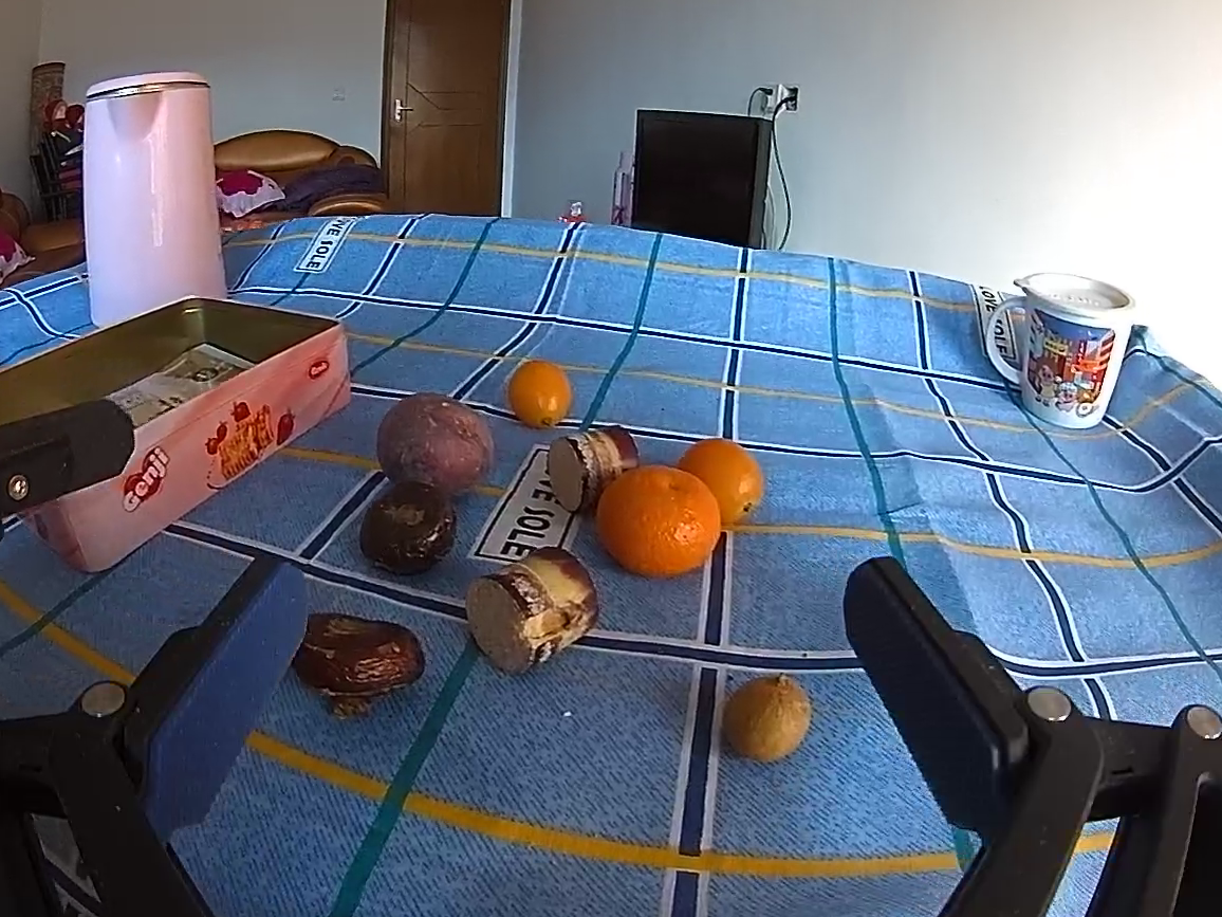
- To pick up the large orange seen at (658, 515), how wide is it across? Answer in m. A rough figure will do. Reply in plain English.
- The true width of the large orange seen at (658, 515) is 0.05 m.
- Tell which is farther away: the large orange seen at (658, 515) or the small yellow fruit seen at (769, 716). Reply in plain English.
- Out of the large orange seen at (658, 515) and the small yellow fruit seen at (769, 716), the one further from the camera is the large orange.
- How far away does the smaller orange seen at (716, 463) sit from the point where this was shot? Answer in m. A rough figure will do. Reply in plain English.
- The distance from the camera to the smaller orange seen at (716, 463) is 0.27 m.
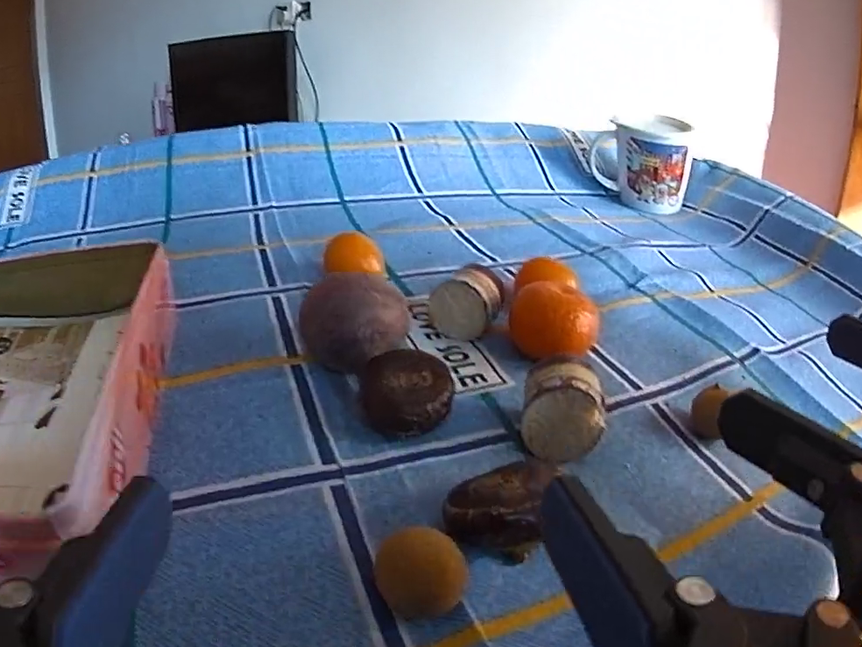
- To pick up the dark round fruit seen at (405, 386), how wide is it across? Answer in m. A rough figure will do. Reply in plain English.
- The true width of the dark round fruit seen at (405, 386) is 0.04 m.
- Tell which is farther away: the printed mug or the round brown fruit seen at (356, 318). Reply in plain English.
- Out of the printed mug and the round brown fruit seen at (356, 318), the one further from the camera is the printed mug.
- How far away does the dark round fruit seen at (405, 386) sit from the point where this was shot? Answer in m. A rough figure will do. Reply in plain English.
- The distance from the camera to the dark round fruit seen at (405, 386) is 0.21 m.
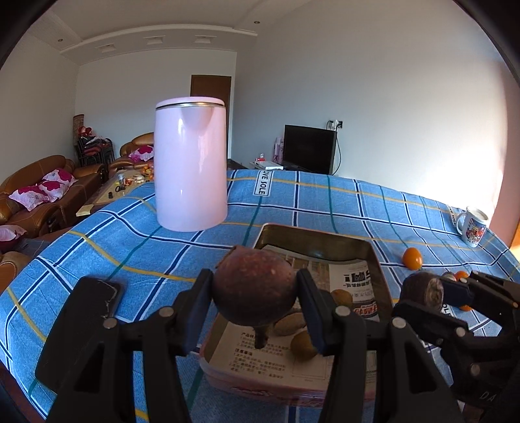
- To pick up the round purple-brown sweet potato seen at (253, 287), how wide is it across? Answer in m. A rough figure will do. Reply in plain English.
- The true width of the round purple-brown sweet potato seen at (253, 287) is 0.05 m.
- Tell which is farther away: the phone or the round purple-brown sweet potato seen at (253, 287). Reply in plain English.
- Out of the phone and the round purple-brown sweet potato seen at (253, 287), the one further from the camera is the phone.
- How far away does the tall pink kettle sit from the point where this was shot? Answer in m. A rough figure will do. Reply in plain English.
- The distance from the camera to the tall pink kettle is 0.25 m.
